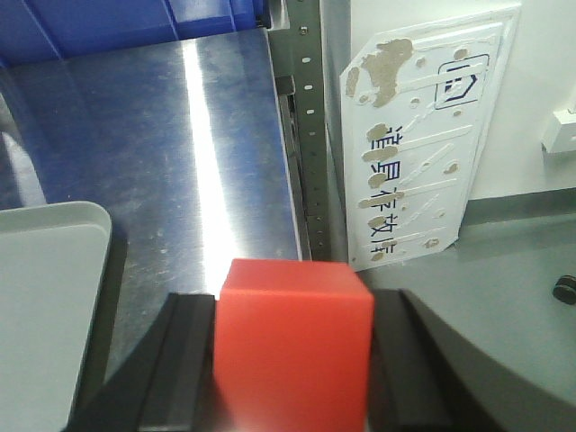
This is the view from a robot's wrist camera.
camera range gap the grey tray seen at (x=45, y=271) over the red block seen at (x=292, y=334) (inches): 8.9
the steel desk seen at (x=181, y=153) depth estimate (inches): 15.3
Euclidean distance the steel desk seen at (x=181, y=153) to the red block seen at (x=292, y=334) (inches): 12.6
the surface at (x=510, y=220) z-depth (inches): 47.7
